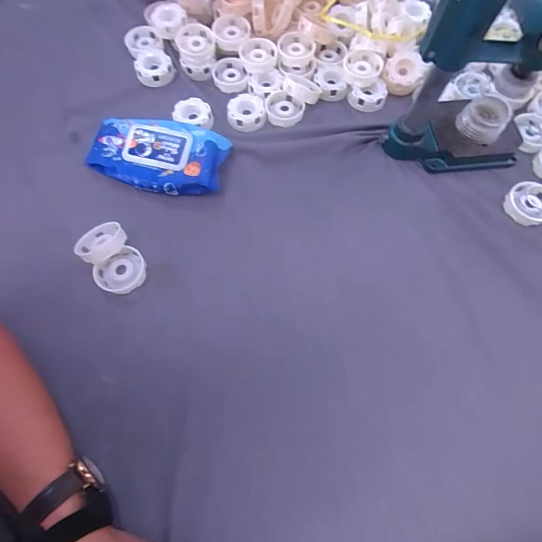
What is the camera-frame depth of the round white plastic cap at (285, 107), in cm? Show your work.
Edge pixels: (265, 109), (305, 109)
Physical size across the line of sight ≈ 6.6 cm
Size in pixels = 305 - 265 = 40 px
Focal length ≈ 310 px
Depth = focal length · physical size / size in pixels = 310 · 6.6 / 40 = 51.1 cm
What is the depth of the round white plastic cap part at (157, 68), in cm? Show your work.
Edge pixels: (134, 69), (175, 69)
Physical size across the line of sight ≈ 7.2 cm
Size in pixels = 175 - 134 = 41 px
Depth = focal length · physical size / size in pixels = 310 · 7.2 / 41 = 54.4 cm
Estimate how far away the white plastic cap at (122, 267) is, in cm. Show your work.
Edge pixels: (98, 286), (143, 258)
Physical size across the line of sight ≈ 7.3 cm
Size in pixels = √((143 - 98)² + (286 - 258)²) = 53 px
Depth = focal length · physical size / size in pixels = 310 · 7.3 / 53 = 42.7 cm
